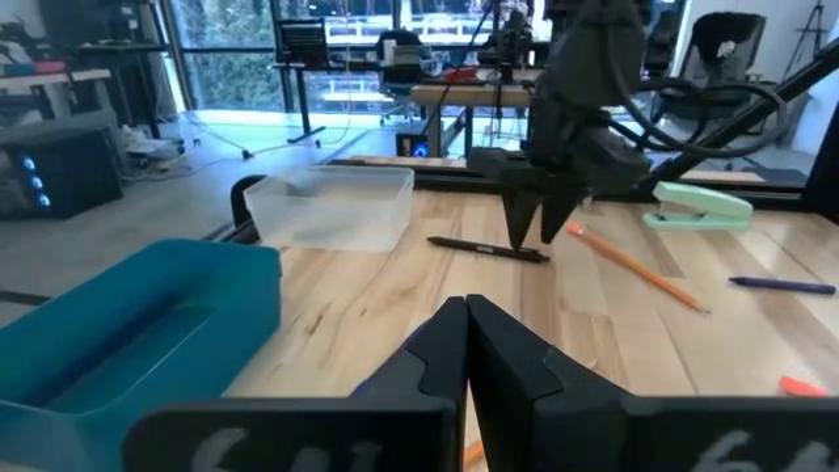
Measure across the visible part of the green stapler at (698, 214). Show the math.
True size ~ 5.3 cm
Opposite edges: (698, 230), (699, 188)
Size in pixels = sqrt((699 - 698)**2 + (230 - 188)**2) = 42 px
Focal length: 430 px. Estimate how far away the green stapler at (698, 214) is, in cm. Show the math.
Distance = focal length * true size / size in pixels = 430 * 5.3 / 42 = 54.3 cm
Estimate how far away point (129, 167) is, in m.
3.108
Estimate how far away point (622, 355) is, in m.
0.332
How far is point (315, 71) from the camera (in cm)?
354.7
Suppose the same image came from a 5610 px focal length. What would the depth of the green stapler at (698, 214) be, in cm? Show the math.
Distance = focal length * true size / size in pixels = 5610 * 5.3 / 42 = 707.9 cm
